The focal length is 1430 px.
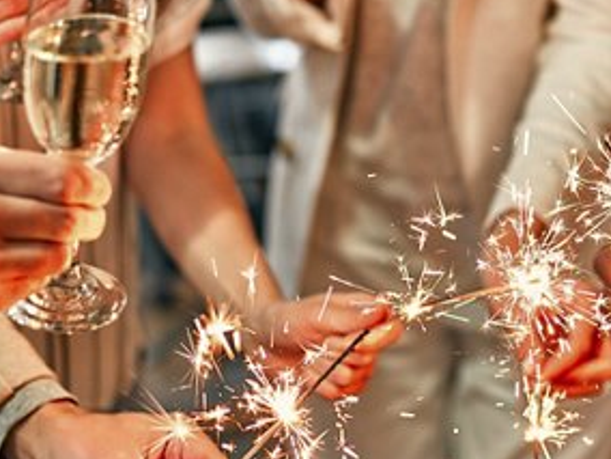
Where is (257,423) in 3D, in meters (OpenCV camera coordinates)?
(-0.03, 0.12, 0.90)

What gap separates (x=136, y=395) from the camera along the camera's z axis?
1098 millimetres

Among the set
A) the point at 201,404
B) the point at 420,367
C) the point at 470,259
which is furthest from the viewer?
the point at 420,367

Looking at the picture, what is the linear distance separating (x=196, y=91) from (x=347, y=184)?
0.92ft

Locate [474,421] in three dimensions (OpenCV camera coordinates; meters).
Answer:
(0.17, 0.20, 1.48)

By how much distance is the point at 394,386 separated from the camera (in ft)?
4.67

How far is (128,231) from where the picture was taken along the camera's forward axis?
1.26 m

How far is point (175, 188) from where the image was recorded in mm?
1215

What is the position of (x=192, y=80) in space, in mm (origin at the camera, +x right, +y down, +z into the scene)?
(-98, -130, 1263)

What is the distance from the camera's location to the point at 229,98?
278 cm

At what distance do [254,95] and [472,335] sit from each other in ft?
5.18

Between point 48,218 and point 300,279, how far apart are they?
660 mm

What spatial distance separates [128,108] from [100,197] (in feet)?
0.30

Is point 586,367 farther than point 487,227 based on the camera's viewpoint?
No

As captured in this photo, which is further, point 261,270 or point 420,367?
point 420,367

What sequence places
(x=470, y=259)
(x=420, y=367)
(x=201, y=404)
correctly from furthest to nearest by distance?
(x=420, y=367) → (x=470, y=259) → (x=201, y=404)

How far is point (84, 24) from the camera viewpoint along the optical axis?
92 centimetres

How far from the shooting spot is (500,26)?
1.42m

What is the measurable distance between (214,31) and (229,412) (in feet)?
6.33

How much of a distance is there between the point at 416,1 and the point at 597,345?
1.95 feet

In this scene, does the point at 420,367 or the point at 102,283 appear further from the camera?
the point at 420,367

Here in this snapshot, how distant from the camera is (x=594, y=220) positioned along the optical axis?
103cm

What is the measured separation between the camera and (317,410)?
0.96m
